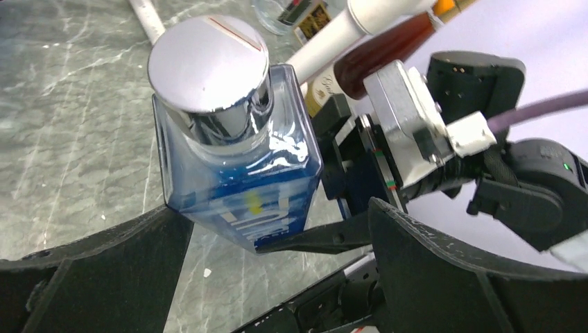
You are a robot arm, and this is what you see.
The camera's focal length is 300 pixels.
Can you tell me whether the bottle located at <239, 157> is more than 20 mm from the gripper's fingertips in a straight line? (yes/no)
yes
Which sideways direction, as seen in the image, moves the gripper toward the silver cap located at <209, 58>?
left
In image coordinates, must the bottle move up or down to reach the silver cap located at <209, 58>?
up
